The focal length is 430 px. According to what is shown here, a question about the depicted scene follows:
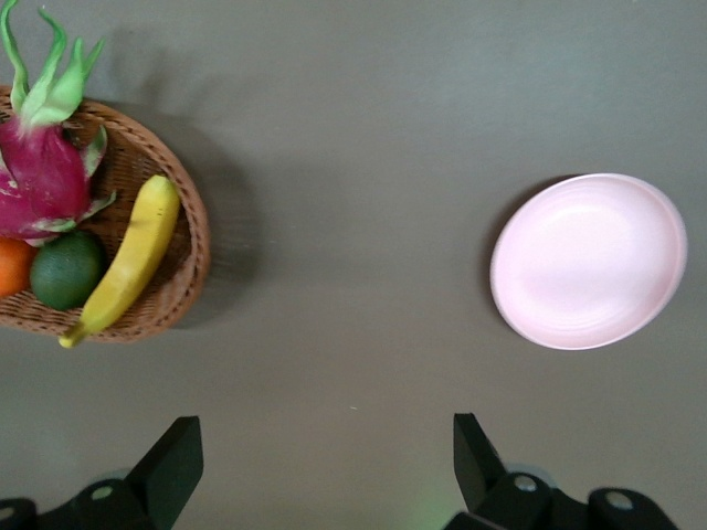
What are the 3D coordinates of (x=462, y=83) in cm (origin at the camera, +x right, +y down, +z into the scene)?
(10.4, -18.1, 41.9)

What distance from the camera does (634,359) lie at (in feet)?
1.66

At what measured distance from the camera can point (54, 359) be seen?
1.784ft

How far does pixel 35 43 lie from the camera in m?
0.42

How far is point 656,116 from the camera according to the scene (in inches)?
16.55

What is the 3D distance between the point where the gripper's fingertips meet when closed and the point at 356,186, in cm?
32.7

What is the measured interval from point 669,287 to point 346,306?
353 mm

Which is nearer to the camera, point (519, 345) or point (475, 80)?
point (475, 80)

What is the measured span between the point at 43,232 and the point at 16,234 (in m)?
0.02

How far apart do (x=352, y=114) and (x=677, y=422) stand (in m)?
0.55

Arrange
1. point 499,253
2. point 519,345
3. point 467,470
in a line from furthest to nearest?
point 519,345 > point 499,253 > point 467,470

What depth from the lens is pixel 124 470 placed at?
0.60 m

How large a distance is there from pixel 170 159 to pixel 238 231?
11.5cm

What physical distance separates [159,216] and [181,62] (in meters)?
0.16

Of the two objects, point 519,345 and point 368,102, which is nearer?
point 368,102

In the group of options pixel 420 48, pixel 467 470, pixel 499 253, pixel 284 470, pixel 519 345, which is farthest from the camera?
pixel 284 470

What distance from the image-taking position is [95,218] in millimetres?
463

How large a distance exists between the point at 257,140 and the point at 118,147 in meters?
0.14

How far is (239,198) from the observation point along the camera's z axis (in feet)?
1.53

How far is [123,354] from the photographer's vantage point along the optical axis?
1.759 ft

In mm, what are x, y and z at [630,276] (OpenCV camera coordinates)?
(301, 11, 466)

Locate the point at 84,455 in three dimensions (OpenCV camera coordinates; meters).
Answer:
(-0.380, 0.264, 0.592)

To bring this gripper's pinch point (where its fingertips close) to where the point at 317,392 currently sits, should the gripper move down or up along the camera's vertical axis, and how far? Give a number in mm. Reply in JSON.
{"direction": "down", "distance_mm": 100}

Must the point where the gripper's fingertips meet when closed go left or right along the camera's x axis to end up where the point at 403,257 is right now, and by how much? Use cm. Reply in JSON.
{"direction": "right", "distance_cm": 6.4}

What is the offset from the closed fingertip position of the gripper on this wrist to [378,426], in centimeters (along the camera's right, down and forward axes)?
(3.9, 14.8, 39.0)

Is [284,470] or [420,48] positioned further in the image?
[284,470]

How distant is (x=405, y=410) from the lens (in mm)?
544
